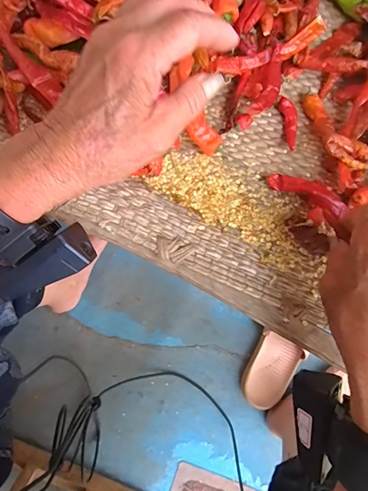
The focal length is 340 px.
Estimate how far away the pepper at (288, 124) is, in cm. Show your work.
Endpoints: (282, 96), (294, 150)
True size ≈ 5.7 cm
Size in the image = √((294 − 282)² + (150 − 96)²) = 55 px
Depth = focal length × true size ÷ size in the image = 340 × 5.7 ÷ 55 = 35.2 cm
